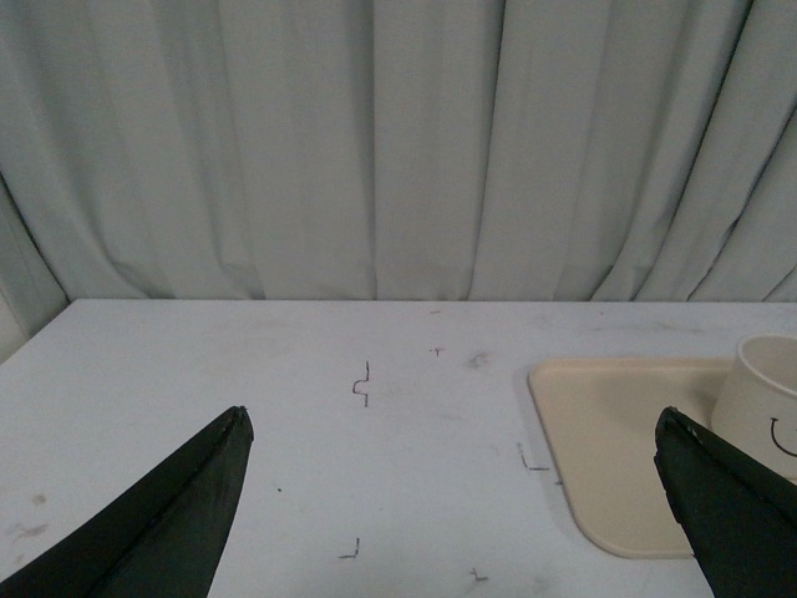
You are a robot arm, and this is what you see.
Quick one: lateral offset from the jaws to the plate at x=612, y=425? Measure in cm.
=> Estimate: 19 centimetres right.
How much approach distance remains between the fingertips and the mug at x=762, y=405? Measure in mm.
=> Still 199 millimetres.
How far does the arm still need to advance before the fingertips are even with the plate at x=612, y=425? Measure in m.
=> Around 0.26 metres to go.
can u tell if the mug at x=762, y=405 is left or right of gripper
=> For the mug at x=762, y=405, it's right.
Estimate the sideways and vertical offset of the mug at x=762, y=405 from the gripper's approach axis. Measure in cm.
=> The gripper should go 26 centimetres right and 17 centimetres down.
